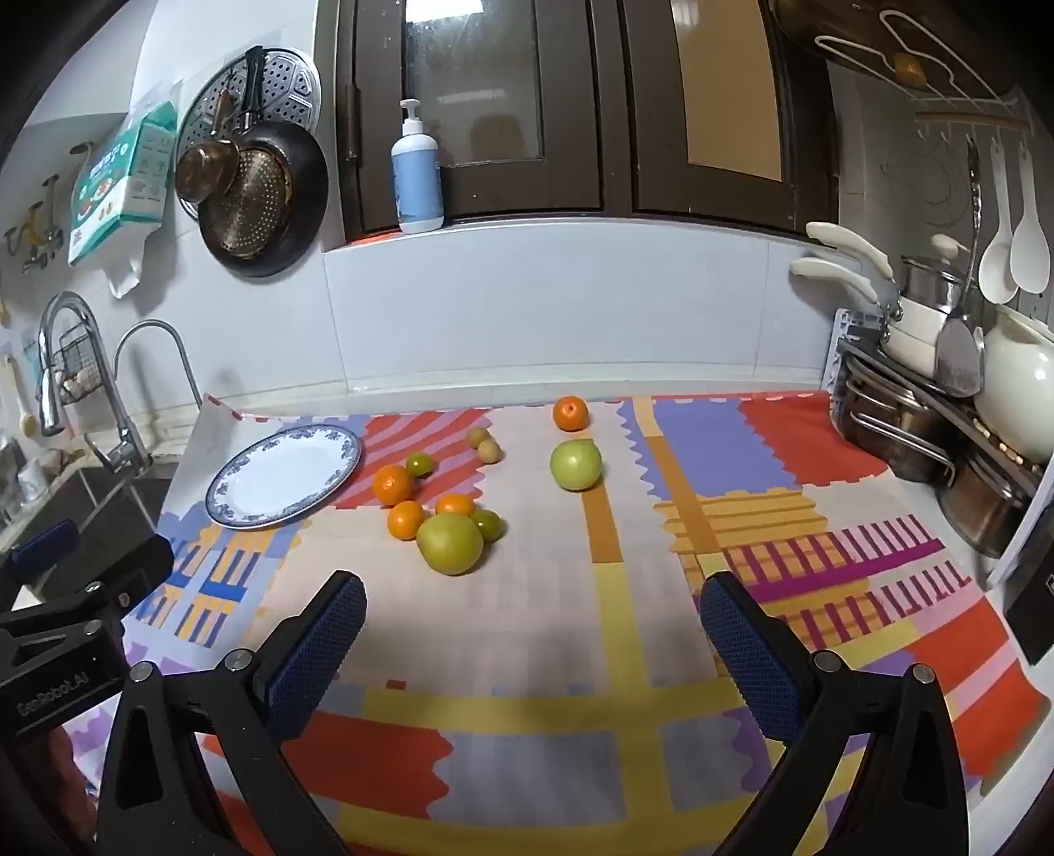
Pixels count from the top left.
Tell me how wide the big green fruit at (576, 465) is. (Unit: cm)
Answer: 4.9 centimeters
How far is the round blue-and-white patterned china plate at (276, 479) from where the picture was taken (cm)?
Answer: 43.0 centimeters
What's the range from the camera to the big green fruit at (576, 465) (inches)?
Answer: 14.8 inches
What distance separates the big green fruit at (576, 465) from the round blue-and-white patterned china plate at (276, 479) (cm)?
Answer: 36.3 centimeters
